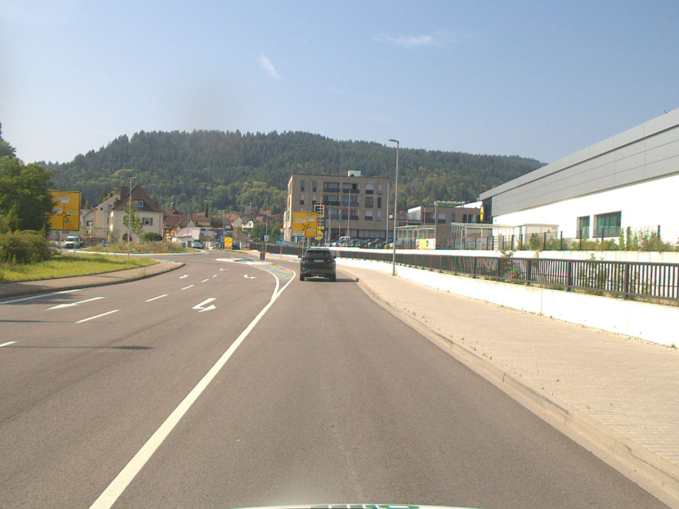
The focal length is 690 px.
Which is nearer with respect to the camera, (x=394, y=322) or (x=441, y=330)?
(x=441, y=330)

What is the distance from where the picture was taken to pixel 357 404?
6984mm

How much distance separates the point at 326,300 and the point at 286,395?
1414cm

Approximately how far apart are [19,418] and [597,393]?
18.7 feet

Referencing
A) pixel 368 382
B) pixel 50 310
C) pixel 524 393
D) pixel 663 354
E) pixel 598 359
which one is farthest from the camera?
pixel 50 310

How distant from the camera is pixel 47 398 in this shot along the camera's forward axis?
23.3ft

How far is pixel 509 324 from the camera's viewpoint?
46.6ft

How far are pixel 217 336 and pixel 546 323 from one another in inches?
275

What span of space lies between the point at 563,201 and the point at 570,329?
41.4 metres

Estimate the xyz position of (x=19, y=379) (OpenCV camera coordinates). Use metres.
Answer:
(-3.77, 1.41, 8.04)

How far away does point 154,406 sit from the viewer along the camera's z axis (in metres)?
6.76

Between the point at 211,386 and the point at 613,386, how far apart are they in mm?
4473

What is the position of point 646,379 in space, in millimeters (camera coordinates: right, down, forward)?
(3553, 1383, 7992)

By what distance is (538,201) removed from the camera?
192 ft

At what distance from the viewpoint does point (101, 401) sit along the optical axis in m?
6.93

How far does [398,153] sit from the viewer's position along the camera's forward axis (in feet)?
141

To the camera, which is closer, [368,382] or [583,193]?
[368,382]

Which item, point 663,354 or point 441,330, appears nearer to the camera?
point 663,354

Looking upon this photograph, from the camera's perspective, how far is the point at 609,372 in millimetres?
8446

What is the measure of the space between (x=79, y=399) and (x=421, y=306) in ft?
40.1

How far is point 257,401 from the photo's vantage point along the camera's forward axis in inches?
278

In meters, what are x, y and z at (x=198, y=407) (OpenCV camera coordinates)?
(-1.41, 1.46, 6.82)

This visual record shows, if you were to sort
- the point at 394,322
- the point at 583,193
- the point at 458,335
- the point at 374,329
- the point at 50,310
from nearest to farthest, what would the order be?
the point at 458,335 → the point at 374,329 → the point at 394,322 → the point at 50,310 → the point at 583,193
